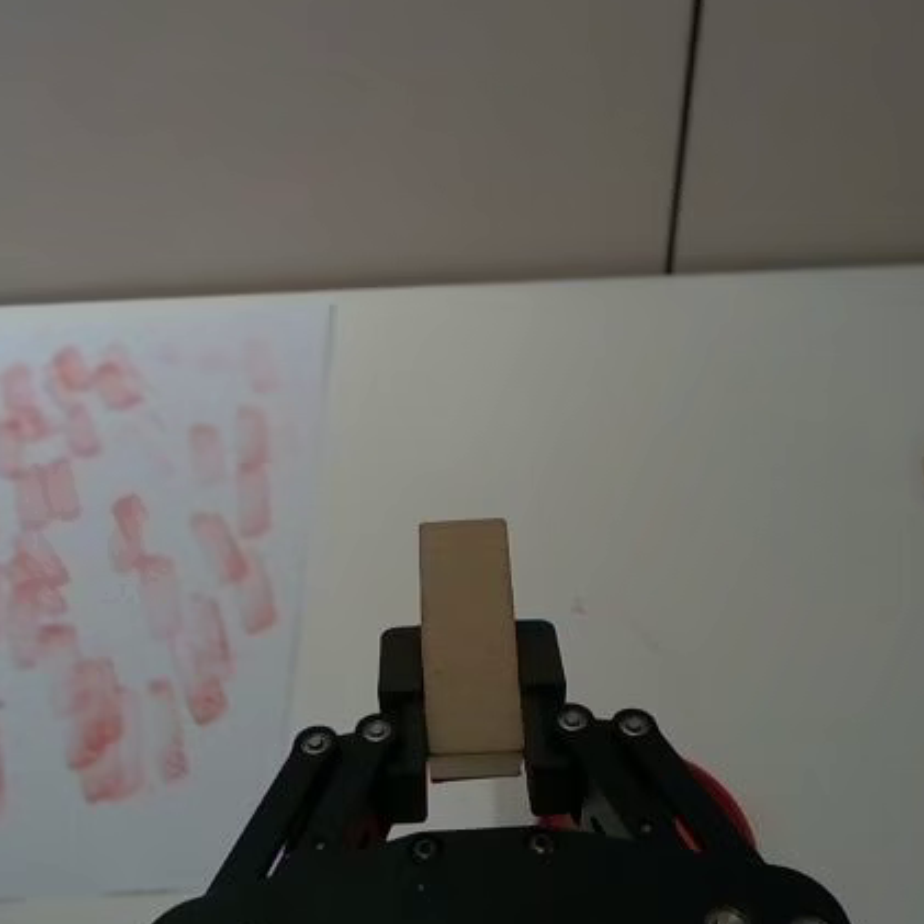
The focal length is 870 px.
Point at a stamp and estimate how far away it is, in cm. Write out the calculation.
Position in the image: (468, 637)
Edge pixels: (461, 520), (477, 776)
Size in pixels = √((477 − 461)² + (776 − 520)²) = 256 px
Physical size ≈ 4.9 cm
Distance = focal length × physical size ÷ size in pixels = 870 × 4.9 ÷ 256 = 16.7 cm
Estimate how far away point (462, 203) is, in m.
0.448
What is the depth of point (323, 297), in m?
0.467
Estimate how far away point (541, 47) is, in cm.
39.3
